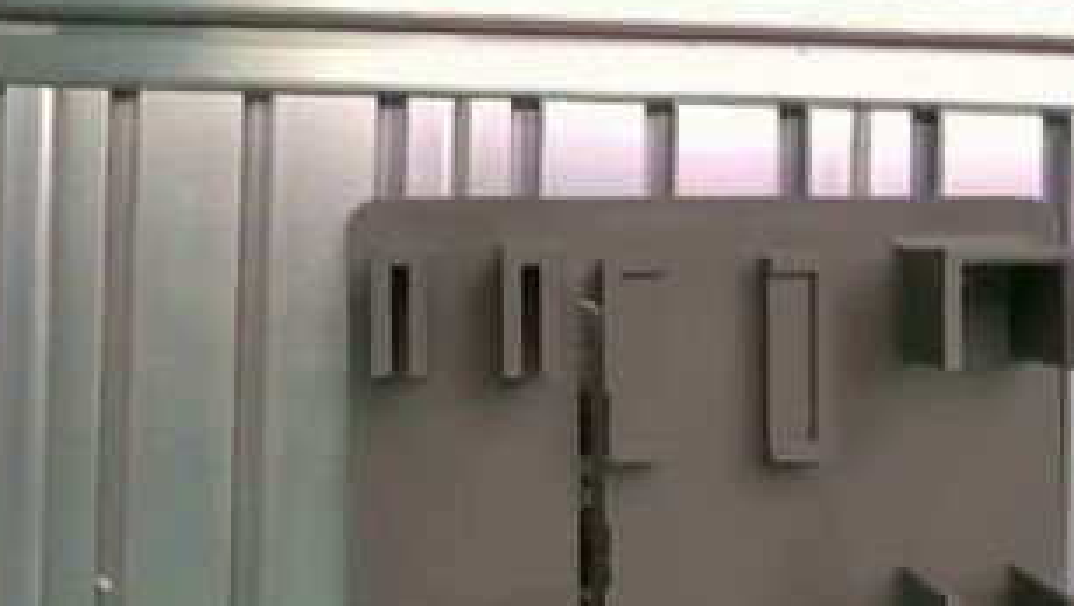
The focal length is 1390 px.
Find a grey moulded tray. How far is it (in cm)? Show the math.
Position in the image: (834, 376)
Opposite edges: (351, 567), (1061, 567)
Size in pixels = 1061 - 351 = 710 px
True size ≈ 20.7 cm
Distance from the camera = focal length × true size / size in pixels = 1390 × 20.7 / 710 = 40.5 cm
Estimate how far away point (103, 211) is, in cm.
40.7
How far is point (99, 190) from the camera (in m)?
0.407
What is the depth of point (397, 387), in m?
0.402
